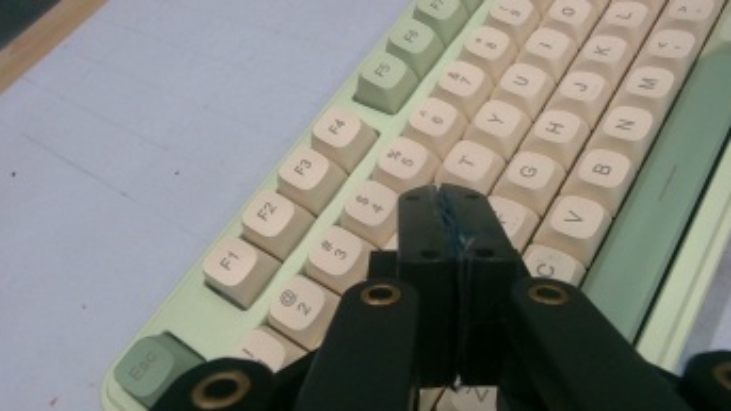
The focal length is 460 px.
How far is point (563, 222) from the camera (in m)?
0.13
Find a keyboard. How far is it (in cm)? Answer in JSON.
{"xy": [591, 109], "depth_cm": 15.0}
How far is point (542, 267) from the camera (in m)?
0.13
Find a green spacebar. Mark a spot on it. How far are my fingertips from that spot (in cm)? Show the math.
Where the fingertips would meet: pixel (434, 235), depth ≈ 10.8 cm
Green spacebar: pixel (631, 262), depth ≈ 12.5 cm
Ahead = object depth - fingertip depth = 12.5 - 10.8 = 1.7 cm
Right of the fingertips ≈ 5.4 cm
Down from the fingertips ≈ 0.7 cm
Distance = √(ahead² + right² + down²) = √(1.7² + 5.4² + 0.7²) = 5.7 cm
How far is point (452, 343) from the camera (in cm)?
8.6
